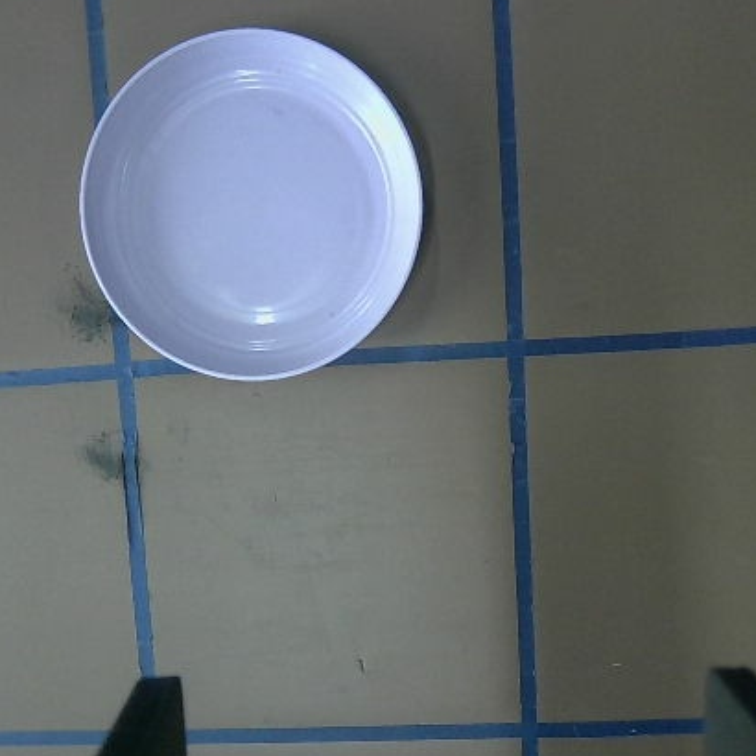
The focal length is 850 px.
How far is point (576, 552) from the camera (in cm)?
51.8
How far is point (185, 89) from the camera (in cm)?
49.5
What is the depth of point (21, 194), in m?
0.52
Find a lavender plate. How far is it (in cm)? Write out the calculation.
Pixel: (251, 203)
Endpoints: (251, 28), (251, 380)
Apparent size = 380 − 28 = 352 px
Physical size ≈ 19.9 cm
Distance from the camera = focal length × physical size / apparent size = 850 × 19.9 / 352 = 48.1 cm
